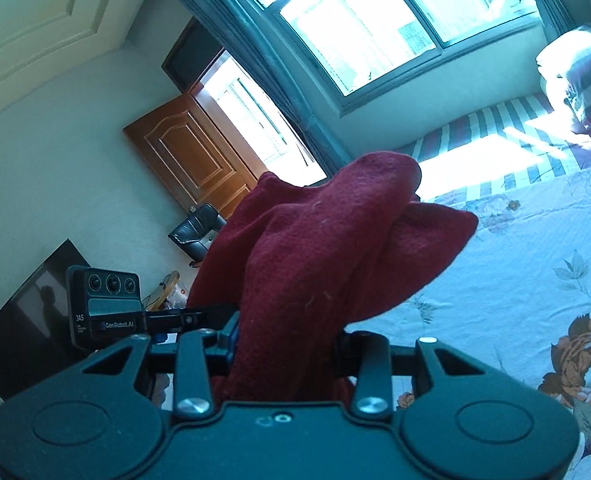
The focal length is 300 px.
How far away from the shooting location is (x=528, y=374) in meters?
0.220

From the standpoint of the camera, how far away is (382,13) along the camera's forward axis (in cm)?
147.7

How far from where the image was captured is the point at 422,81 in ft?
5.118

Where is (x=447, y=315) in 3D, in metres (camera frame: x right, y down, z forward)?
(0.207, 0.100, 0.364)

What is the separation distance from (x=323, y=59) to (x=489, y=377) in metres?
2.253

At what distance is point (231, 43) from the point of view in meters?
1.783

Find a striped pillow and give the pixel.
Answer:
(585, 81)

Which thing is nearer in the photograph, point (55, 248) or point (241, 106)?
point (55, 248)

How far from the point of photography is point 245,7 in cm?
169.0

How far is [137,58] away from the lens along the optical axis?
228.7 centimetres

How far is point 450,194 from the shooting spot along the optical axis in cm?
106.3

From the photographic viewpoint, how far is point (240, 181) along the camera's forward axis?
271.3 cm

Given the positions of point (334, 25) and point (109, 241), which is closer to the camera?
point (334, 25)

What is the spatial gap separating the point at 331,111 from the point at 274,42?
65.4 cm

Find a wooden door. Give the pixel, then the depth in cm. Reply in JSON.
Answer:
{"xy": [194, 155], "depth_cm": 246.3}

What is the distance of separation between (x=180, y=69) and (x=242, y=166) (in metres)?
1.139

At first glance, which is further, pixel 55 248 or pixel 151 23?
pixel 151 23

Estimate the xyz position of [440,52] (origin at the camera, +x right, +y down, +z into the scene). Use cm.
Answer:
(87.0, -112.0, 140.2)

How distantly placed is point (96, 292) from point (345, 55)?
2.131 meters
